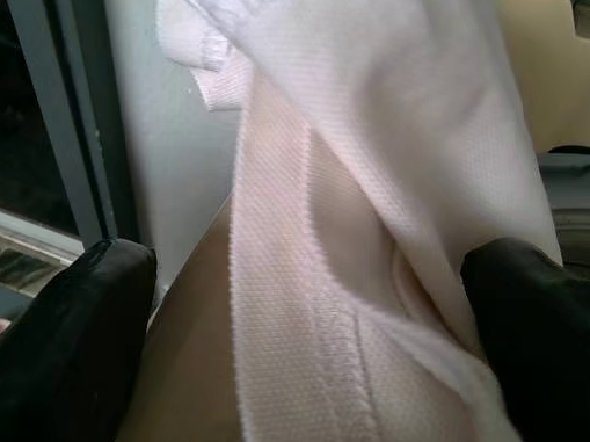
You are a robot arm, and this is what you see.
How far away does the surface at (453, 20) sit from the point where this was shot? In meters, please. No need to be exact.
0.08 m
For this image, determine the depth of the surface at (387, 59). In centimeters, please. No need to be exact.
7 cm
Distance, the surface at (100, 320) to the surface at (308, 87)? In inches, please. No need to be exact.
2 in
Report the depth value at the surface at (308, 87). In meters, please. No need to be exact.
0.07 m
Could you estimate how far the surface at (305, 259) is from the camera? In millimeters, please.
71 mm
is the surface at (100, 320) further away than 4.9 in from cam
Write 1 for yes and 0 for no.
0
